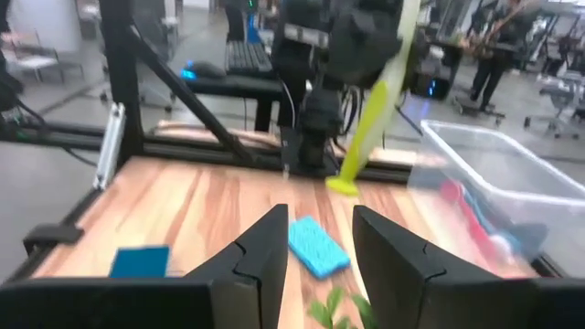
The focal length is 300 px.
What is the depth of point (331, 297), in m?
0.268
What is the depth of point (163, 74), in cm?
52.4
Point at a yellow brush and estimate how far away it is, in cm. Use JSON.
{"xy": [378, 111], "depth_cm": 27.9}
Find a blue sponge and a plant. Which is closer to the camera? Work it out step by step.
Blue sponge: pixel (317, 250), depth: about 44.0 cm
Plant: pixel (322, 311), depth: about 25.9 cm
Comparison: 25.9 < 44.0
Answer: plant
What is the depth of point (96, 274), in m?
0.366
